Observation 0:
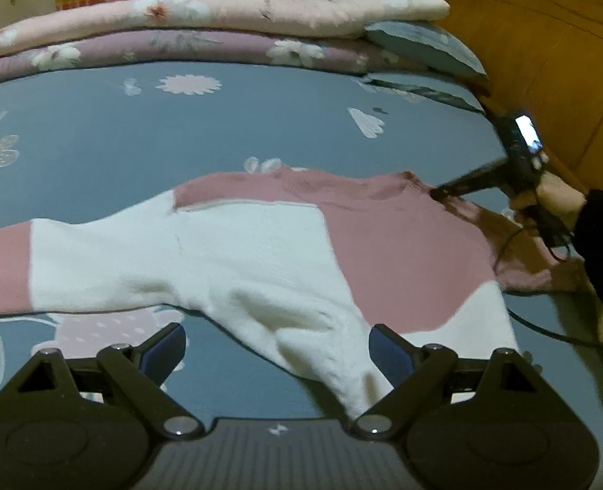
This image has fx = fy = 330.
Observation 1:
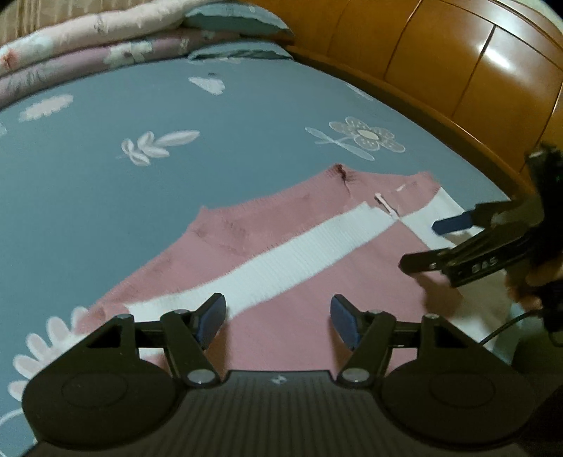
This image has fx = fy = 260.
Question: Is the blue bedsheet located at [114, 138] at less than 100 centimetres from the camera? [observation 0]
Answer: yes

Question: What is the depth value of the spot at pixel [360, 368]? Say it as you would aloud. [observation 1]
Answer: six centimetres

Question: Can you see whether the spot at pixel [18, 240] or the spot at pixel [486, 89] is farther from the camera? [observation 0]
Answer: the spot at pixel [486, 89]

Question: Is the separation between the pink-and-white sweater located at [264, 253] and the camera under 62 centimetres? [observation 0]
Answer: yes

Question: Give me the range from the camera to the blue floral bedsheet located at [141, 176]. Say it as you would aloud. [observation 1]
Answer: twenty-six centimetres

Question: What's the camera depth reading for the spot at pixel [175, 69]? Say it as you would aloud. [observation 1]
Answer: sixty centimetres

